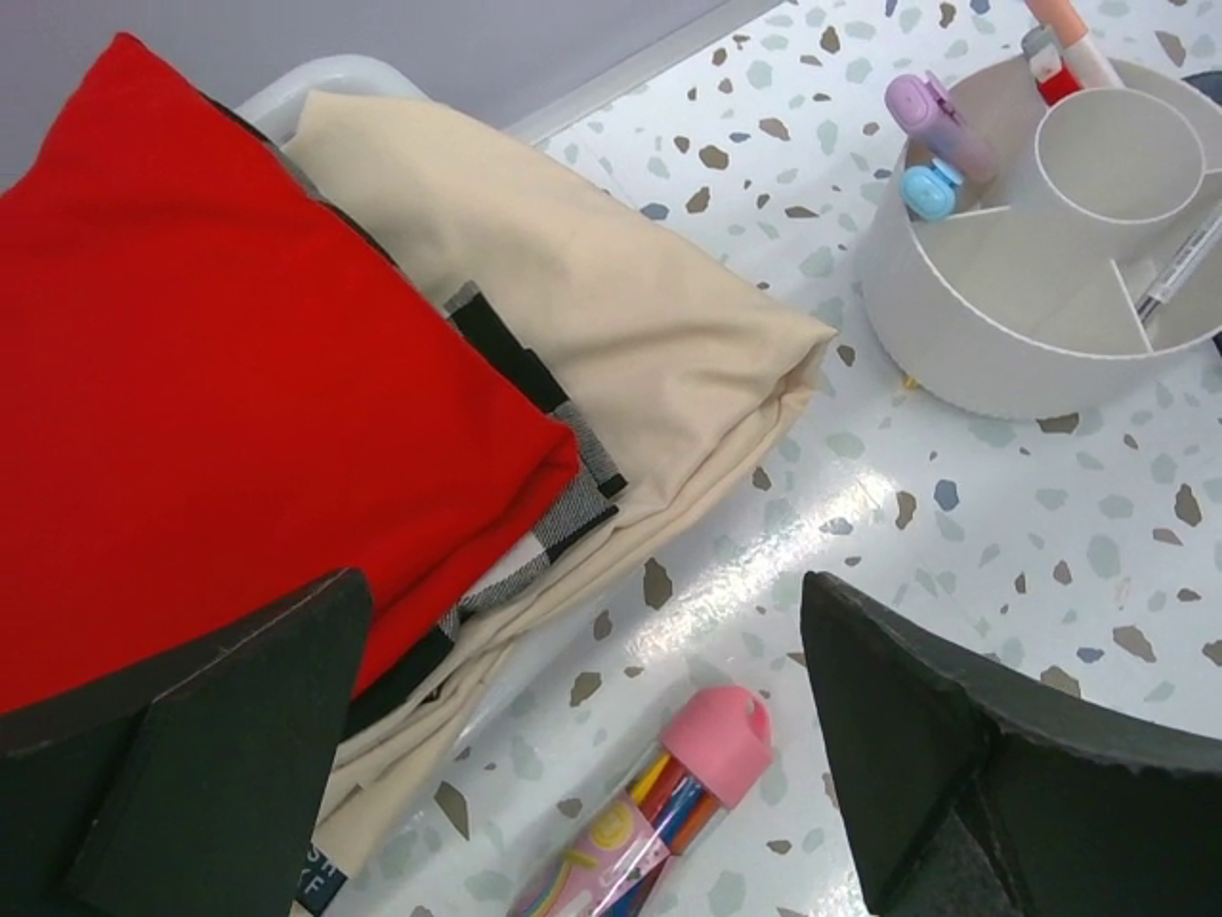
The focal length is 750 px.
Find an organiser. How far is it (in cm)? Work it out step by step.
Location: (1083, 167)
Opposite edges: (1039, 96), (1039, 417)
Apparent span = 417 - 96 = 321 px
Actual span: about 14.1 cm
Depth = focal length * actual span / apparent span = 750 * 14.1 / 321 = 32.9 cm
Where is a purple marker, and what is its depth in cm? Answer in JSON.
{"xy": [923, 109], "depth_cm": 27.0}
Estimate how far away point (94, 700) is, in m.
0.08
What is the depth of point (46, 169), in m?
0.25
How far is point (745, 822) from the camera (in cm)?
32.6
